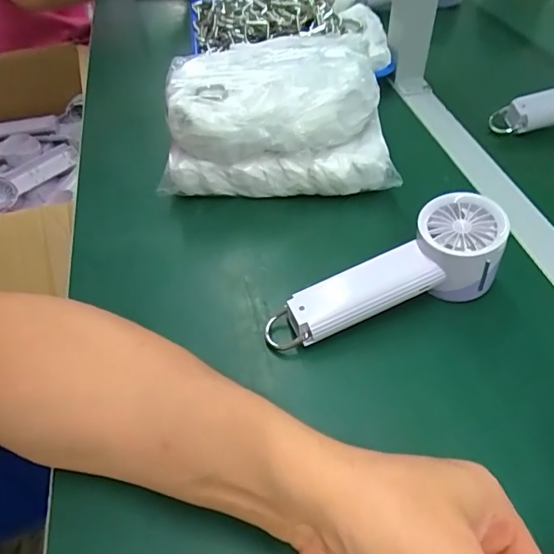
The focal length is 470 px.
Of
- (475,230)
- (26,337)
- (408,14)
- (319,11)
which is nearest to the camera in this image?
(26,337)

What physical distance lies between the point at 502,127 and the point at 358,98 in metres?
0.215

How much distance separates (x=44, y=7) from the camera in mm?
740

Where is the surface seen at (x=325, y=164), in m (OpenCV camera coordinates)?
(0.046, -0.106, 0.437)

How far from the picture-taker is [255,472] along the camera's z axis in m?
0.229

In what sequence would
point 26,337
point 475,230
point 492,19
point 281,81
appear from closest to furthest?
1. point 26,337
2. point 475,230
3. point 281,81
4. point 492,19

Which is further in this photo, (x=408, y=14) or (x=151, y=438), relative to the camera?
(x=408, y=14)

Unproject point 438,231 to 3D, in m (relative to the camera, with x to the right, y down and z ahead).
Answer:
(0.121, -0.034, 0.348)

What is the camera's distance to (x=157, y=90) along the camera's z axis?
0.865m

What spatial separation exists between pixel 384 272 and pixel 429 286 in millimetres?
35

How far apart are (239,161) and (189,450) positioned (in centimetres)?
27.9

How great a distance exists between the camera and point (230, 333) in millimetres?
363

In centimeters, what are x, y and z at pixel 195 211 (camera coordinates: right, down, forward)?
(-8.1, -6.5, 46.7)

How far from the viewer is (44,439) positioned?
27.0 centimetres

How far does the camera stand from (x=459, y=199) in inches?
14.05

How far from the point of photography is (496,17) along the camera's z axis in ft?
4.508

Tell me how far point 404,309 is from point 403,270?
3.2cm

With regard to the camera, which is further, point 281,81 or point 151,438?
point 281,81

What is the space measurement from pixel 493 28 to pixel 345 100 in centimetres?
129.0

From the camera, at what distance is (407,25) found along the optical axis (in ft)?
1.768

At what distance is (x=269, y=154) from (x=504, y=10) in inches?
51.52

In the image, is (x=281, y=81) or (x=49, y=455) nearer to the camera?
(x=49, y=455)

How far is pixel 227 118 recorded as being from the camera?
411mm
